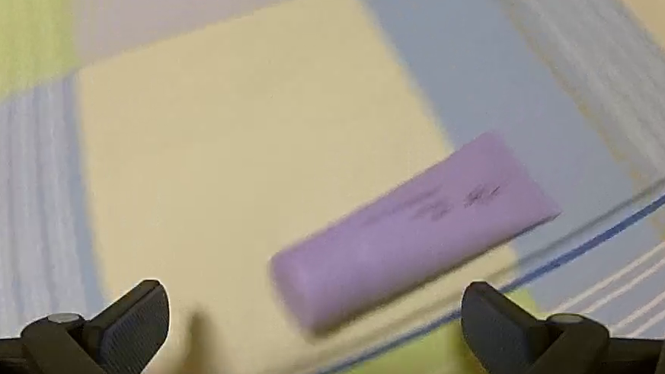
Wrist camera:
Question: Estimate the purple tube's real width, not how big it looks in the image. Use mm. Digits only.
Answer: 32

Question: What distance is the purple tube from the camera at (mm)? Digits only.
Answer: 196

